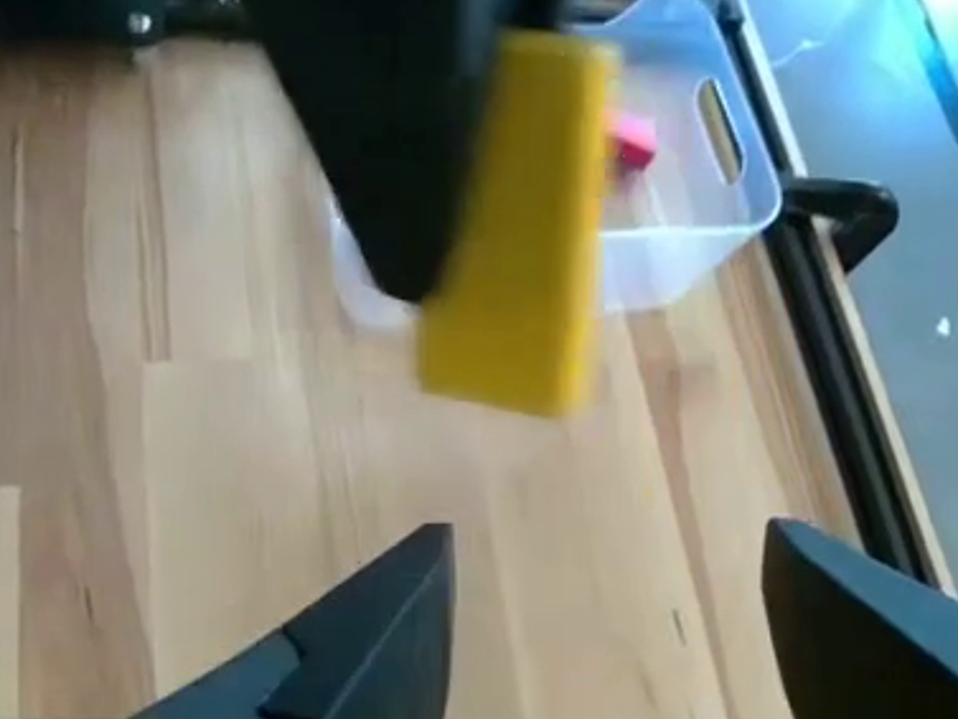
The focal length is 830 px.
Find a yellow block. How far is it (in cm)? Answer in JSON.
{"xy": [509, 313], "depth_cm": 13.2}
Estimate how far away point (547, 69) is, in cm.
12.0
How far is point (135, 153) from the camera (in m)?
0.375
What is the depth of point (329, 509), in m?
0.341
